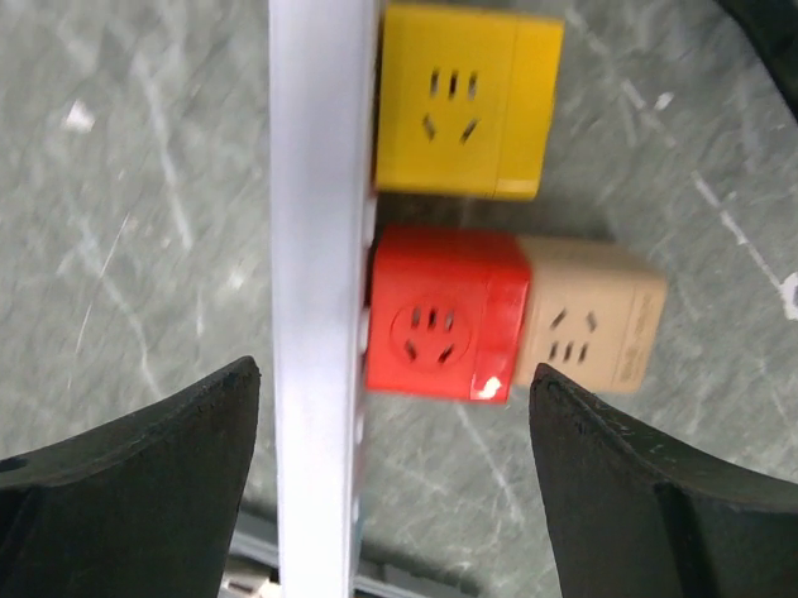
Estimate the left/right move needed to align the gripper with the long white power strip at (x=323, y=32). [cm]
Left by 2.1 centimetres
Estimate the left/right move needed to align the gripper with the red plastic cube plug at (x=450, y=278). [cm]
Right by 1.8 centimetres
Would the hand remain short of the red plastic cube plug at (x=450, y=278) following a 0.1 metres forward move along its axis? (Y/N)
N
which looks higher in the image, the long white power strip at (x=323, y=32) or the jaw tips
The long white power strip at (x=323, y=32)
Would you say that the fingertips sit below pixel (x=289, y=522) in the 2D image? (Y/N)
N
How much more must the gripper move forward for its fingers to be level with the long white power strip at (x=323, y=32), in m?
0.077 metres
